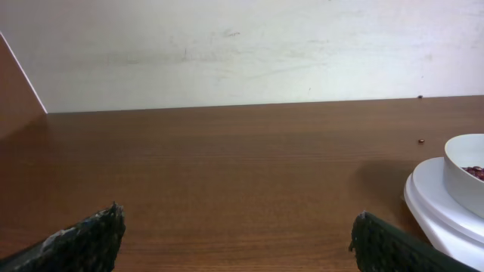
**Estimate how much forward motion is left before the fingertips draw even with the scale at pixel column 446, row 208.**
approximately 127 millimetres

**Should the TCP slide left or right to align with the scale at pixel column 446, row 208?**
right

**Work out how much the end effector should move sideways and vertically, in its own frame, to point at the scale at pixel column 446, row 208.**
right: 217 millimetres and down: 109 millimetres

